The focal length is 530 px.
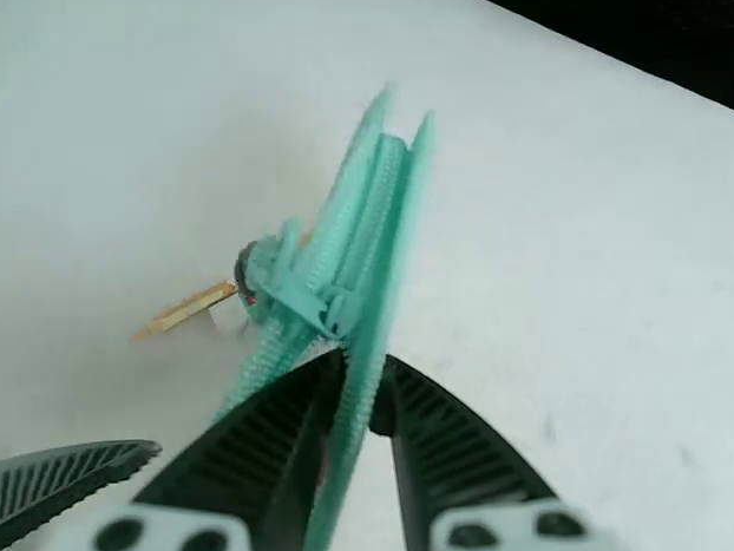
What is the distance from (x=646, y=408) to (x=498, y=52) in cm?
27.2

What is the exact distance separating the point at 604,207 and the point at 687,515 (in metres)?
0.20

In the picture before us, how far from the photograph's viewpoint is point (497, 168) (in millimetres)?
383

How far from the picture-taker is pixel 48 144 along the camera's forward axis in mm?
396

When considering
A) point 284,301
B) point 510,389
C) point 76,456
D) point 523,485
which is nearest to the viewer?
point 523,485

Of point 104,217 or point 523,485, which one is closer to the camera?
point 523,485

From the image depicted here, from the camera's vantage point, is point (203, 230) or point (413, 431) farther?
point (203, 230)

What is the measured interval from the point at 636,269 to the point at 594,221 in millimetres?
42

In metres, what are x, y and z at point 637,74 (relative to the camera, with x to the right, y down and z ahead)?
(0.201, -0.149, 0.399)

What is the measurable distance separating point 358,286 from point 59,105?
1.226 feet

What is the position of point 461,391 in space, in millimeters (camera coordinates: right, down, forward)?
(60, 73, 342)

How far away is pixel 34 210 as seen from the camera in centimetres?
38.4

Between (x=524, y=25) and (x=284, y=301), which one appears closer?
(x=284, y=301)

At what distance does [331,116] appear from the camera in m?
0.40

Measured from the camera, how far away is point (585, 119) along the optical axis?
1.281 ft

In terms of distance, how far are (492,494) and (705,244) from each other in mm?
353

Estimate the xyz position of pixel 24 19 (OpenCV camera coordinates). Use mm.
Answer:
(-275, -205, 424)

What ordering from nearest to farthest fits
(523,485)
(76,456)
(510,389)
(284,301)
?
(523,485), (284,301), (76,456), (510,389)

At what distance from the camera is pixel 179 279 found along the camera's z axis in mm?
368

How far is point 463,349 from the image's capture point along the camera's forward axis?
1.143 feet

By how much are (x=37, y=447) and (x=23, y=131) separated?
0.23m

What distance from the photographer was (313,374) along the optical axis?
0.12 m

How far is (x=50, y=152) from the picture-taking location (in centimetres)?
39.4
